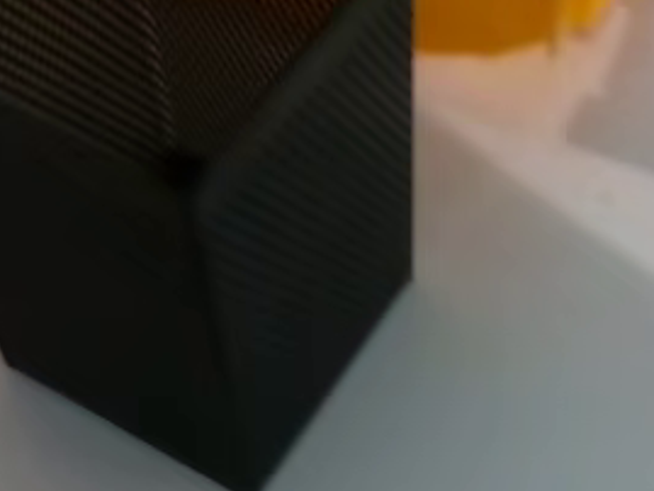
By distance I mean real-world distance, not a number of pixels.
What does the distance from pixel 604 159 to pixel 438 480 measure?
0.100 m

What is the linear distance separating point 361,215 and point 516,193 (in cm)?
7.8

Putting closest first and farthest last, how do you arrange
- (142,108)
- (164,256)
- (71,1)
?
1. (164,256)
2. (71,1)
3. (142,108)

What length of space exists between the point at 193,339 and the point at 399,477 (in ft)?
0.239

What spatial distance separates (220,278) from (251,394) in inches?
1.76

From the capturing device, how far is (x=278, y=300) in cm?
28.6

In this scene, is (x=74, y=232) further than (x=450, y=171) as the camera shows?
No

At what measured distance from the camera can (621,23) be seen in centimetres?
40.5

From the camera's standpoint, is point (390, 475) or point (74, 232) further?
point (390, 475)

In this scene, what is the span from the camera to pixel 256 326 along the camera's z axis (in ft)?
0.924

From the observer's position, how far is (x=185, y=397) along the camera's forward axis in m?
0.302

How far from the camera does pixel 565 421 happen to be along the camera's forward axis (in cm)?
33.5

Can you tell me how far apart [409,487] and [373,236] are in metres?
0.057

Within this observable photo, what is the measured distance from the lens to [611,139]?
381 millimetres

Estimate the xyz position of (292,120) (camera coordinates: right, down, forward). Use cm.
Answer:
(-0.6, -2.2, 25.7)

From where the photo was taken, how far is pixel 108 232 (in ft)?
0.865

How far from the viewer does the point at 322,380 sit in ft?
1.081

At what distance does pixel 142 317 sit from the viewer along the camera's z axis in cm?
28.3

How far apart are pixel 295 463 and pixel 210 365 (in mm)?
56

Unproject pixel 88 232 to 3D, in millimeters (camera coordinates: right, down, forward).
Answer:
(-43, -2, 268)

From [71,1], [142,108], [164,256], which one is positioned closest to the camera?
[164,256]

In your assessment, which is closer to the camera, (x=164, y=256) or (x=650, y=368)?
(x=164, y=256)

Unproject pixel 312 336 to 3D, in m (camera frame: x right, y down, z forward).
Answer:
(-0.003, 0.019, 0.311)
